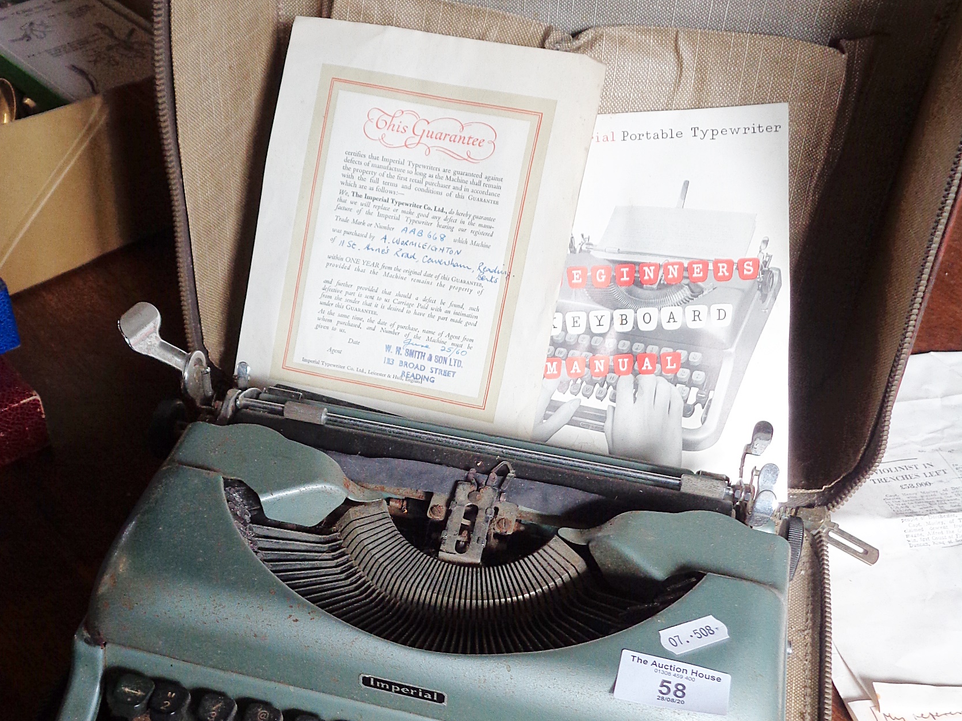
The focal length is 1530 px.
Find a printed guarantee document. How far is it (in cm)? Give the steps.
Location: (416, 222)
Edge pixels: (377, 406), (454, 40)
Size in pixels = √((454 - 377)² + (406 - 40)²) = 374 px
True size ≈ 16.9 cm
Depth = focal length · true size / size in pixels = 1530 · 16.9 / 374 = 69.1 cm
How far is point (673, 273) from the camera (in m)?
0.679
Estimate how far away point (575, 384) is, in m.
0.694
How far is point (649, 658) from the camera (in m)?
0.570
